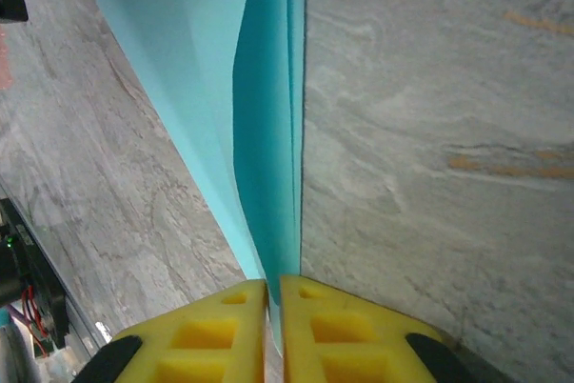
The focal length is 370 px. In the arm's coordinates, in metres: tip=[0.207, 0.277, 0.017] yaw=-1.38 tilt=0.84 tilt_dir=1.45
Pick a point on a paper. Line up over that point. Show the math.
Paper: pixel (267, 165)
Going straight down, the gripper lands at: (280, 292)
Offset right in the image ≈ -0.003 m
Offset up in the image ≈ 0.032 m
Image right, in the arm's axes = (cos(yaw), sin(yaw)) = (cos(-1.38), sin(-1.38)) = (0.190, -0.982)
Image up, in the arm's axes = (-sin(yaw), cos(yaw)) = (0.982, 0.190)
Move = offset right × image right + offset up × image up = -0.003 × (0.190, -0.982) + 0.032 × (0.982, 0.190) = (0.031, 0.009) m
New position = tip + move = (0.207, 0.277) + (0.031, 0.009) = (0.238, 0.286) m
Distance to move = √(0.031² + 0.009²) = 0.032 m
Lined up before moving (within 0.02 m)? 0.032 ≥ 0.02, so no
